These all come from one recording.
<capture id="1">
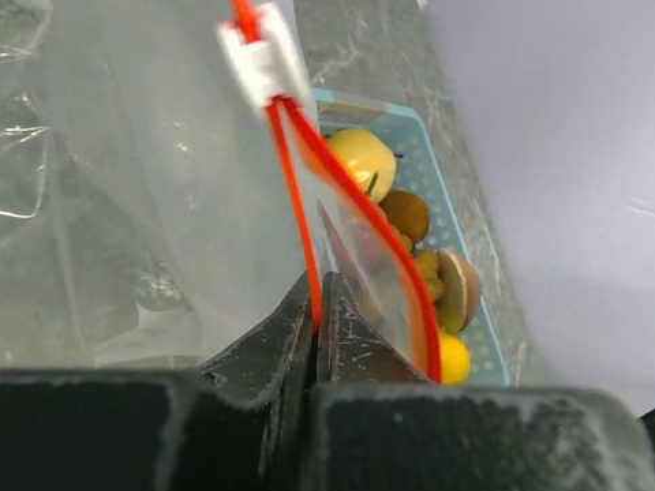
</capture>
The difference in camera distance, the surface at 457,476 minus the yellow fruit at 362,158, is -0.429 m.
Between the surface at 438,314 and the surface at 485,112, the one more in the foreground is the surface at 438,314.
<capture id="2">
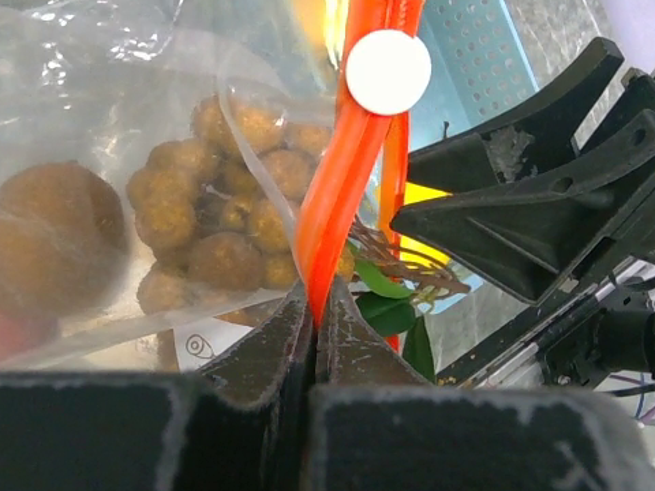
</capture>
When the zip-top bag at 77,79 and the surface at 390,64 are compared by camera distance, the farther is the zip-top bag at 77,79.
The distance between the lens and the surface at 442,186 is 0.288 m.
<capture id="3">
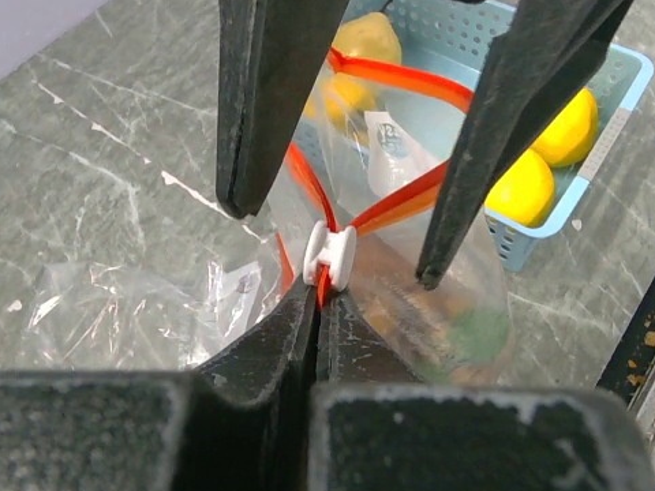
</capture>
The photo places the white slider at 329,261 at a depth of 0.123 m.
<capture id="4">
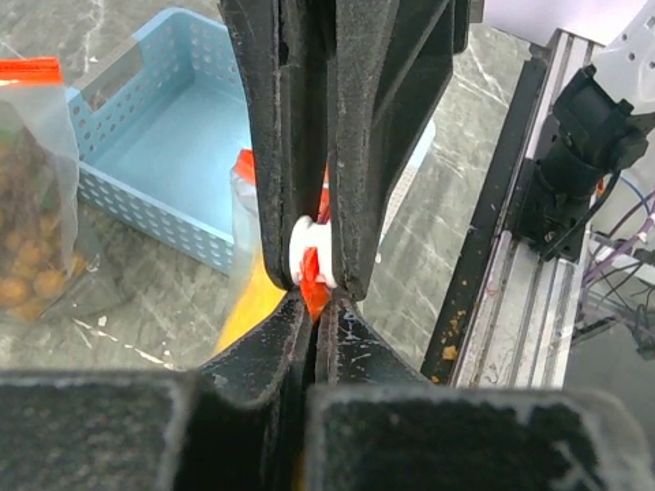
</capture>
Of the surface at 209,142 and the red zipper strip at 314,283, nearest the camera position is the red zipper strip at 314,283.
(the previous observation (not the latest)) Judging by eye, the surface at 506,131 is 0.093 m from the camera.
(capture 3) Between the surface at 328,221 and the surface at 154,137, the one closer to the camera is the surface at 328,221.
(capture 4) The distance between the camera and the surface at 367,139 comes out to 0.104 m.
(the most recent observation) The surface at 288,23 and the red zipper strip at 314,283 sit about 0.053 m from each other.
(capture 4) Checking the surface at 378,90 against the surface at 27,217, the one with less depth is the surface at 378,90.
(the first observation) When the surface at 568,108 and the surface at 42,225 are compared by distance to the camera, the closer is the surface at 42,225.
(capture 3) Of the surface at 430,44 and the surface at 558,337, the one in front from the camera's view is the surface at 558,337.
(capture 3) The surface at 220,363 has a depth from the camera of 0.083 m.
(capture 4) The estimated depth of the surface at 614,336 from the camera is 0.990 m.
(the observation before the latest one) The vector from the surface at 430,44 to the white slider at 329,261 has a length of 0.506 m.
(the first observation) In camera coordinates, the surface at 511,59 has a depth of 0.835 m.
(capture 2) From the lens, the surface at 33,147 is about 0.326 m away.
